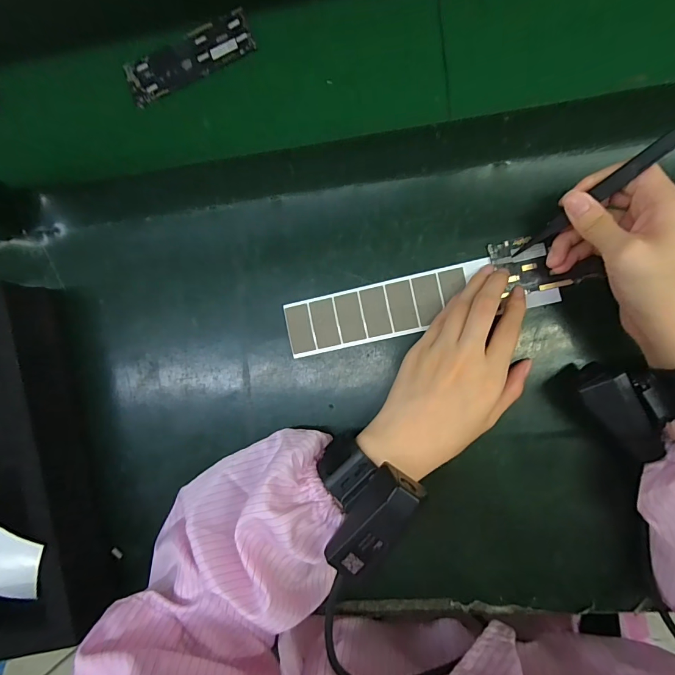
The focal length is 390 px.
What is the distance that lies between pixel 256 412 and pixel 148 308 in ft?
0.45

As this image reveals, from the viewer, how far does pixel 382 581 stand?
0.31 metres

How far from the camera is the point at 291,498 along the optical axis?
264 mm

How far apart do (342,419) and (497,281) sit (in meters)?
0.16

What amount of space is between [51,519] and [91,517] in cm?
3.4

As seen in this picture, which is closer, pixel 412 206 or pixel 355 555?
pixel 355 555

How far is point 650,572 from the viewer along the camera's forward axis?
0.863ft

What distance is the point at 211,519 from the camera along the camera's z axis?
0.28 meters

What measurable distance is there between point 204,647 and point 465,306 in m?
0.30

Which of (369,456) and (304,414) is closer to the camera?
(369,456)

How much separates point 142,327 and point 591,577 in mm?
418

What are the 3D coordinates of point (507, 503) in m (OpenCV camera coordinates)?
(0.134, 0.131, 0.300)

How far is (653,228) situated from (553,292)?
0.08m

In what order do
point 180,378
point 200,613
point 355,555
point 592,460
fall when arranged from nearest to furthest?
1. point 355,555
2. point 200,613
3. point 592,460
4. point 180,378

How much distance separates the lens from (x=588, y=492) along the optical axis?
0.29m

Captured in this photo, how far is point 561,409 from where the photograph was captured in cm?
29.6

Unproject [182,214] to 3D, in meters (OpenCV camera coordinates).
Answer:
(-0.137, -0.109, 0.350)

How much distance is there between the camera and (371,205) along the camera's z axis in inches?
12.68

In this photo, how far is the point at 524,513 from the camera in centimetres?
29.6

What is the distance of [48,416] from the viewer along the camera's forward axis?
1.060 ft

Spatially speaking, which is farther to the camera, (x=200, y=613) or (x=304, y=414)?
(x=304, y=414)

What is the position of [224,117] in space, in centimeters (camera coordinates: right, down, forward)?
(-18.6, -36.5, 65.7)

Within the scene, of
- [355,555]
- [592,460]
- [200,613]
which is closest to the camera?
[355,555]
